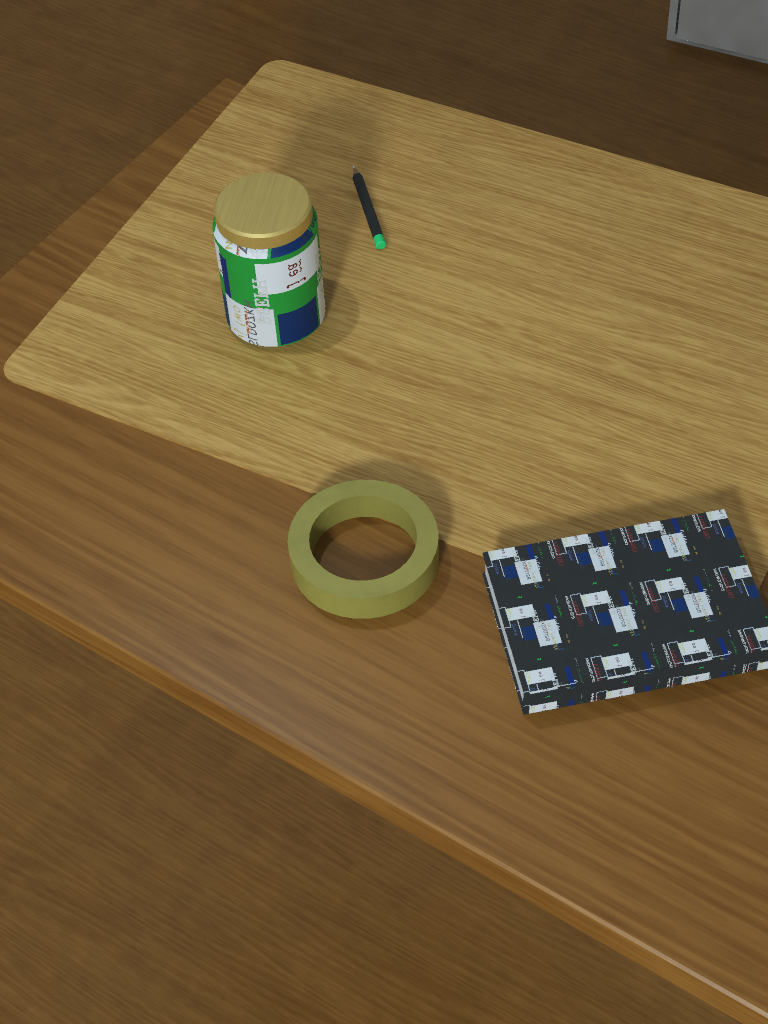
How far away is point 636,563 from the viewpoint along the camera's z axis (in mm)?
1196

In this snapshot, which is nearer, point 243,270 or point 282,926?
point 243,270

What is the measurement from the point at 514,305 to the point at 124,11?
1.95 meters

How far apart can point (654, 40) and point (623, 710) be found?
2.10 meters

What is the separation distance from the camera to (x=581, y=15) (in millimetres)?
3054

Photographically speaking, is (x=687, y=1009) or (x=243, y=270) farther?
(x=687, y=1009)

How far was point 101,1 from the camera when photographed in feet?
10.29

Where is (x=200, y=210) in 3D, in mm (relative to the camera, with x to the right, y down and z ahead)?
(-157, -257, 1482)

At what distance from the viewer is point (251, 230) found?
128.6 centimetres

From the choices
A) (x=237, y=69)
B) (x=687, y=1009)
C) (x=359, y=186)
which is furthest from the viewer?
(x=237, y=69)

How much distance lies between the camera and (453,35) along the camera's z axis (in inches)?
119.36

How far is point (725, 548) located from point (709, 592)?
4.0cm

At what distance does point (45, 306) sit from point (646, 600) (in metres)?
0.56

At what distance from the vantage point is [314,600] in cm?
121.1

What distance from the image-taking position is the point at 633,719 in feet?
3.77

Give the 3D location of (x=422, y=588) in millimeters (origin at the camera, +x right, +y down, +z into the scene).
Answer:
(27, 53, 1211)

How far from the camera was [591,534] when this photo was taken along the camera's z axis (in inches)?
47.78
